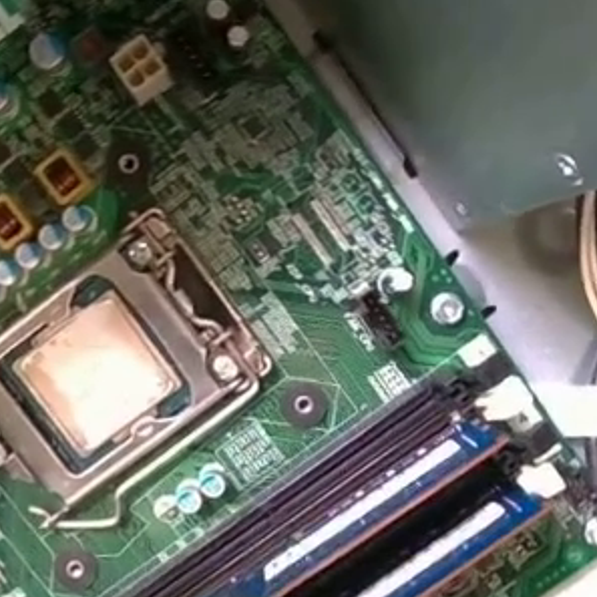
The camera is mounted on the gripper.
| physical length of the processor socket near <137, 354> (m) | 0.071 |
